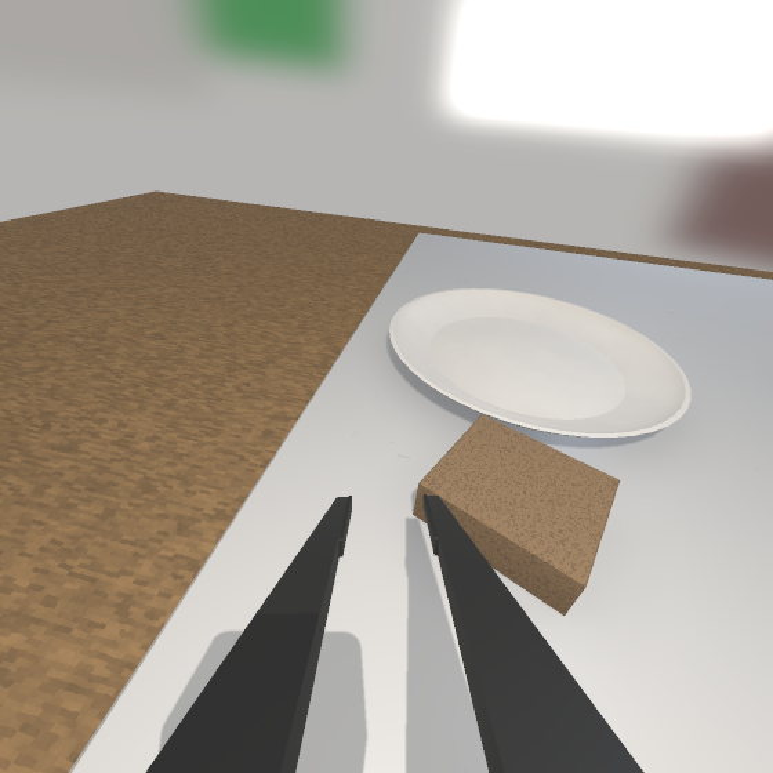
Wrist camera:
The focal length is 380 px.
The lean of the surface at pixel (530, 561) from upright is 1 deg.
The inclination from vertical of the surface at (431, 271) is 90 deg.
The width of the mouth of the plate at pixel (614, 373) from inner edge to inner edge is 0.24 metres.
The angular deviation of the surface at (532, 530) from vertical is 90 deg.
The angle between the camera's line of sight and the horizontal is 35 deg.
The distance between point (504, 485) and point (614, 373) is 0.21 metres.
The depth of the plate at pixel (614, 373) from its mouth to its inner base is 0.02 metres.
